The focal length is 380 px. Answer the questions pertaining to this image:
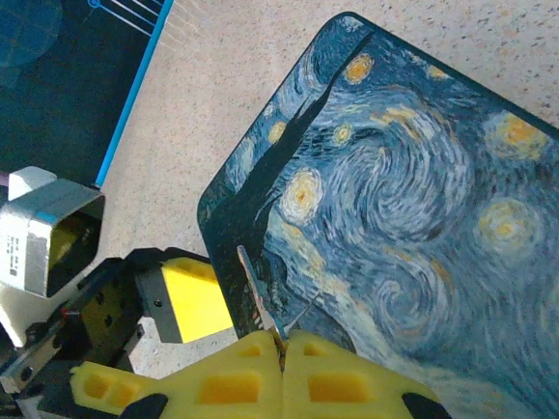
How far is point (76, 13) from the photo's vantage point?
1.947 feet

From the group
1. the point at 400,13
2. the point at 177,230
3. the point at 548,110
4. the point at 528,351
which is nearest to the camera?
the point at 528,351

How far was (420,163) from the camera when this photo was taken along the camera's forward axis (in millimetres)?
118

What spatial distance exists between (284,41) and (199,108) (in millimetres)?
132

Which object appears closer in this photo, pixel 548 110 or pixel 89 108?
pixel 548 110

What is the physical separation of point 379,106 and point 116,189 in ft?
1.622

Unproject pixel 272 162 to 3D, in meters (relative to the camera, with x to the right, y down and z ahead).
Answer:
(-0.003, -0.021, 0.173)

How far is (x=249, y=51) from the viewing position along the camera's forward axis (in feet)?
1.224

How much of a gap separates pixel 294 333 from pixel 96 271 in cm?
18.0

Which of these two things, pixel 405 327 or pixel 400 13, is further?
pixel 400 13

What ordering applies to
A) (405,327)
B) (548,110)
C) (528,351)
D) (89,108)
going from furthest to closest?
1. (89,108)
2. (548,110)
3. (405,327)
4. (528,351)

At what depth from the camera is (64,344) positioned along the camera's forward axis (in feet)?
0.614

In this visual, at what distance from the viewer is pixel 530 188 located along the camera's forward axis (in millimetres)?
94

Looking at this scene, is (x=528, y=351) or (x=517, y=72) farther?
(x=517, y=72)

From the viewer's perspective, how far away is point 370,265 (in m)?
0.122

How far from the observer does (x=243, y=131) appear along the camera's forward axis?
340 millimetres

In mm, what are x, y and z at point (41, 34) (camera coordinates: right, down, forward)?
(-366, -269, 573)

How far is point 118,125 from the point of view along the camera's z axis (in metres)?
0.663

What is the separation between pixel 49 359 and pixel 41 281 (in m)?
0.044

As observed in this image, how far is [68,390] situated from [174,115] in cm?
37.4

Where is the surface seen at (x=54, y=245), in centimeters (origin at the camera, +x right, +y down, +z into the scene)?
(-9.5, 1.5, 15.7)

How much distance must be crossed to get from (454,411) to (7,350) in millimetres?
200

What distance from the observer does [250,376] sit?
7.1 cm
